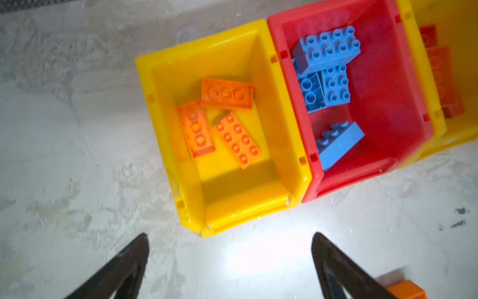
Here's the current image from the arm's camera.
- Work out the camera-relative left/right, up/down and forward/back move that takes the orange brick located at [239, 143] to the spot where the red bin located at [387, 108] is.
- Right: 155 millimetres / up: 35 millimetres / back: 35 millimetres.
- Find the blue two-by-four brick located at [346, 134] in the image. Is the yellow bin located at [223, 195] to the right or left of it?
- Left.
- With a forward move of 200 millimetres, do the fingertips end up beyond where they'd be level with the yellow bin located at [223, 195]?
- Yes.
